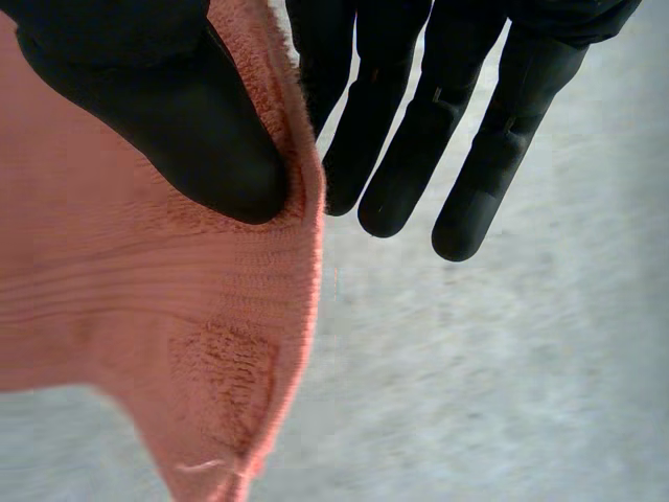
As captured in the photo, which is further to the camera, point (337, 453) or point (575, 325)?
point (575, 325)

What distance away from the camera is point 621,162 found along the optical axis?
863 millimetres

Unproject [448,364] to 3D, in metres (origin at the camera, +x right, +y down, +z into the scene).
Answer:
(0.191, 0.190, 0.667)

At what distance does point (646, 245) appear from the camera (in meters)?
0.890

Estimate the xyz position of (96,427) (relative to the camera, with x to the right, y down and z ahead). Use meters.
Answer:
(-0.268, 0.206, 0.467)

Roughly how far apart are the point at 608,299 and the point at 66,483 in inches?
37.60

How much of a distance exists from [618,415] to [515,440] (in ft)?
0.938

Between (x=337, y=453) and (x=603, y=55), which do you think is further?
(x=603, y=55)

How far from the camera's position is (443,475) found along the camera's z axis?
2.148 feet

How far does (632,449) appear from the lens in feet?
2.781

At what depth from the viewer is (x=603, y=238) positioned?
832mm

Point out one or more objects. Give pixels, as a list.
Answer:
- orange towel [137,283]

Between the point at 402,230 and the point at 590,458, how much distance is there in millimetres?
607

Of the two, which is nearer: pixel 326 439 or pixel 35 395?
pixel 35 395

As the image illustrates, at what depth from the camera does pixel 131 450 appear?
480 millimetres

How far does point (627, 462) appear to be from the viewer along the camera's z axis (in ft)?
2.750

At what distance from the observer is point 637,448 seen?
2.797 ft

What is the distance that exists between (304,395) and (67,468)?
284 mm
